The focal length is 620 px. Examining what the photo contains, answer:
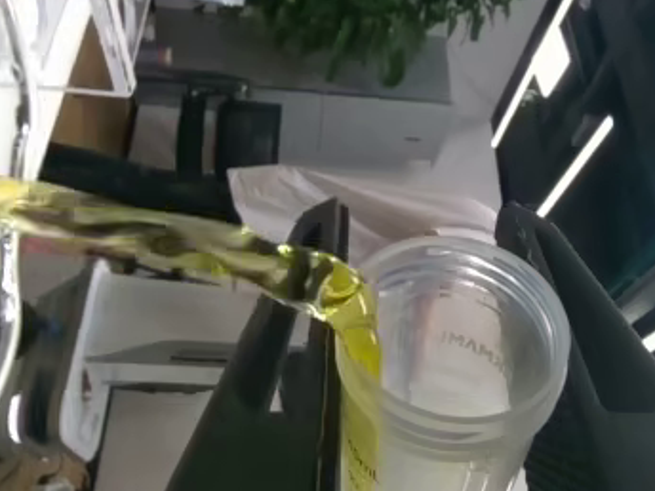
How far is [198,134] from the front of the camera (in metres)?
2.767

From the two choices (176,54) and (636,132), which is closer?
(176,54)

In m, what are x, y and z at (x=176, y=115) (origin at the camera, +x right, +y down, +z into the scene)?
(-0.802, -0.697, 3.384)

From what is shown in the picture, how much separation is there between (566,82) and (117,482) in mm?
4447

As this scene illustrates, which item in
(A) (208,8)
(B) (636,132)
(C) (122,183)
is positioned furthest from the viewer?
(B) (636,132)

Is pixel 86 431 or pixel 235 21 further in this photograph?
pixel 235 21

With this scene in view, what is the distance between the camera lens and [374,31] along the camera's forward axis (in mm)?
2878

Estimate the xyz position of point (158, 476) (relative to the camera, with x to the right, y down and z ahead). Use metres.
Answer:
(-0.802, 1.112, 3.013)

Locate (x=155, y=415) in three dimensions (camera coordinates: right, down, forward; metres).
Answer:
(-0.853, 0.852, 3.144)

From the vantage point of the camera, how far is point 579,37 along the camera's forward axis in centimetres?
484.1

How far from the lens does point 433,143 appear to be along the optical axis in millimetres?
3612

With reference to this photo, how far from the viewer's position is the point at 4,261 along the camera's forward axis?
329mm

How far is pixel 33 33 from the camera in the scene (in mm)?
345

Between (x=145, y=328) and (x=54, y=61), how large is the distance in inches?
63.43

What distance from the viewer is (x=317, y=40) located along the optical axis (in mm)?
2997

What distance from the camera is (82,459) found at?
187.9 centimetres

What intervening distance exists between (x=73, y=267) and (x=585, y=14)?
4387mm

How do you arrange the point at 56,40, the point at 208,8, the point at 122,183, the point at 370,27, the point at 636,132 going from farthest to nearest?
the point at 636,132 > the point at 208,8 > the point at 370,27 > the point at 122,183 > the point at 56,40

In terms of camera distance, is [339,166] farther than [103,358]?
Yes

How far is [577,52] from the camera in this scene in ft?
16.085

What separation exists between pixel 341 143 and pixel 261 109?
695 mm

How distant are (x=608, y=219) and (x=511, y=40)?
5.051 ft

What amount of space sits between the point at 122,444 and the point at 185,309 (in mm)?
1480
